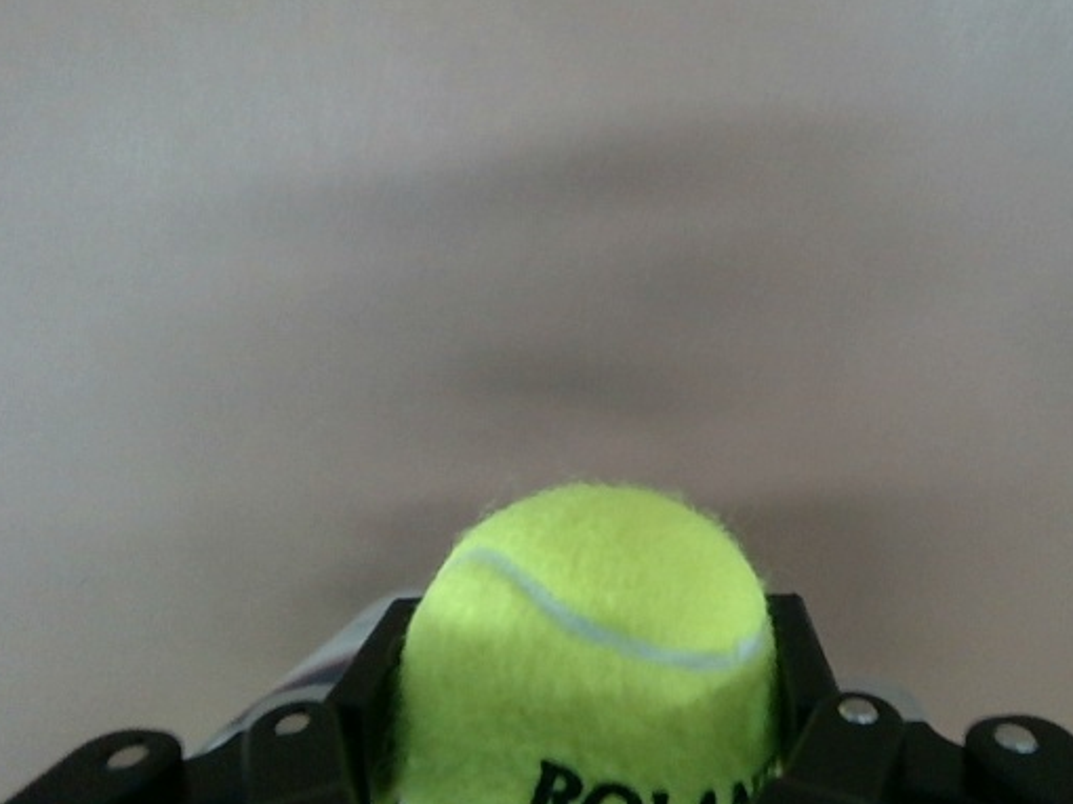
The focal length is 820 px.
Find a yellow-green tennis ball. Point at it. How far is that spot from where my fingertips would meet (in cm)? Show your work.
Where the fingertips would meet: at (597, 628), depth ≈ 16.4 cm
Yellow-green tennis ball: at (588, 674), depth ≈ 11.2 cm
Ahead = object depth - fingertip depth = 11.2 - 16.4 = -5.2 cm
Right of the fingertips ≈ 0.2 cm
Down from the fingertips ≈ -1.3 cm
Straight-line distance = √(ahead² + right² + down²) = √((-5.2)² + 0.2² + (-1.3)²) = 5.4 cm
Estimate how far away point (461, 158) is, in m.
0.379
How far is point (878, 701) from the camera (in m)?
0.112
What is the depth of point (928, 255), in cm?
34.5
